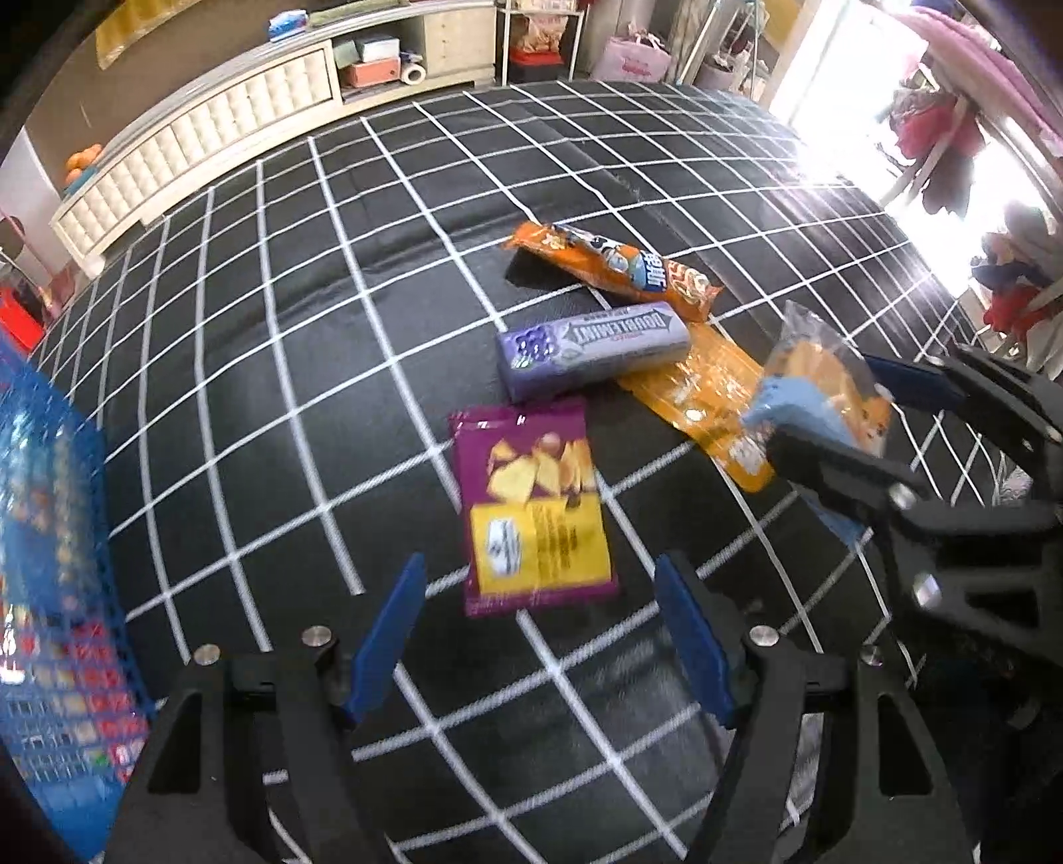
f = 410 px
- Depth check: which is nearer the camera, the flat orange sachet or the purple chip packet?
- The purple chip packet.
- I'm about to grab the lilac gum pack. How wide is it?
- 1.1 inches.
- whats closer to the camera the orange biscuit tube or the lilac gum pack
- The lilac gum pack.
